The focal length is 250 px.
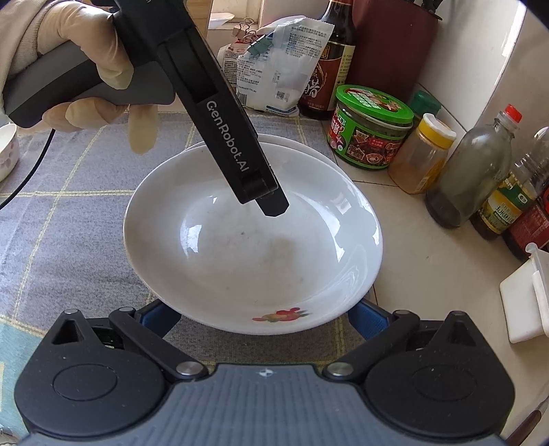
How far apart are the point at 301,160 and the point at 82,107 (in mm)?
164

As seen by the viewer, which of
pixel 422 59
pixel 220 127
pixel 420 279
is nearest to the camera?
pixel 220 127

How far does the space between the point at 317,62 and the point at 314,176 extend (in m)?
0.207

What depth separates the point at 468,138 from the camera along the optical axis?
0.201m

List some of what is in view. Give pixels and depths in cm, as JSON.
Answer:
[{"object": "stacked plates", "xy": [254, 254], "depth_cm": 16.3}]

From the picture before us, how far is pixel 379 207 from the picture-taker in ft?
0.873

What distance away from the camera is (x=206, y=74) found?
8.7 centimetres

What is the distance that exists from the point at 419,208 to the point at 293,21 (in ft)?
0.953

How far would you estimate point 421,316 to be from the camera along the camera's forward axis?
19.7 cm

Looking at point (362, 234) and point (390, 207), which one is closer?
point (362, 234)

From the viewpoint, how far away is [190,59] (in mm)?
82

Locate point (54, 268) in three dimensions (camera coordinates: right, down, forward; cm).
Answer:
(-19.7, 3.1, 17.5)

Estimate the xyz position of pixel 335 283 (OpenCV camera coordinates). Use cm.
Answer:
(4.1, 2.9, 14.4)

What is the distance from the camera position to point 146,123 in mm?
137

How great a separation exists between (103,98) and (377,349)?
0.185m

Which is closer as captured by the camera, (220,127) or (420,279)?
(220,127)

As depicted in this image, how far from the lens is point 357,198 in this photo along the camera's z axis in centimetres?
17.2

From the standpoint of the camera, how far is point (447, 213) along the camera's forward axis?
250 mm
